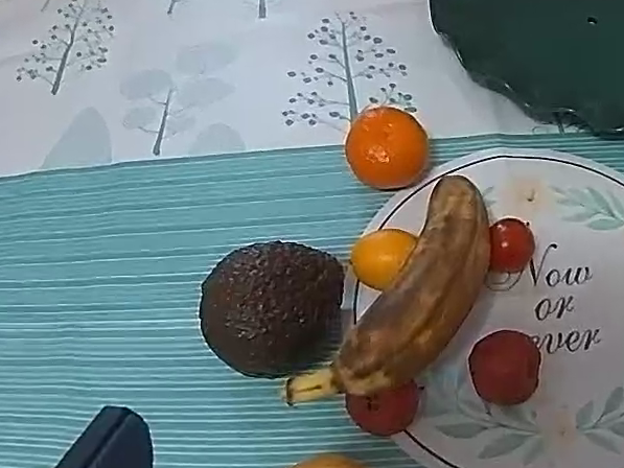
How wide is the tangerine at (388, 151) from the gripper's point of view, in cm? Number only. 4.6
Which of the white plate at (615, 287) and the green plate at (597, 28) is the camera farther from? green plate
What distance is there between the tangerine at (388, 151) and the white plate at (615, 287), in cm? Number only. 14.2
